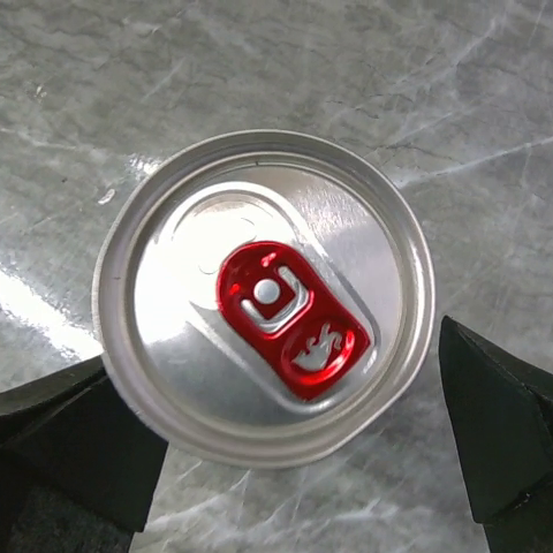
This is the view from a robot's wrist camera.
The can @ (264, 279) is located 3.3 in from the end effector's fingertips.
